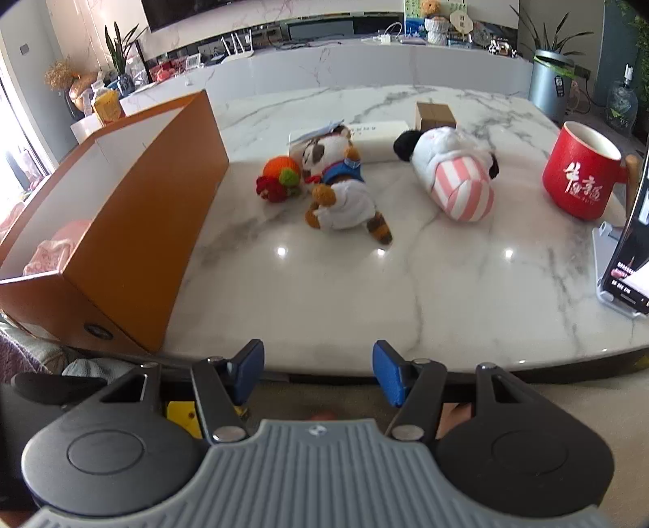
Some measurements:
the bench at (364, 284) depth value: 248 mm
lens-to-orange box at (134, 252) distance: 207 mm
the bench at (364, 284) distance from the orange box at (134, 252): 189 mm
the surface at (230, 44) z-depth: 1485 mm
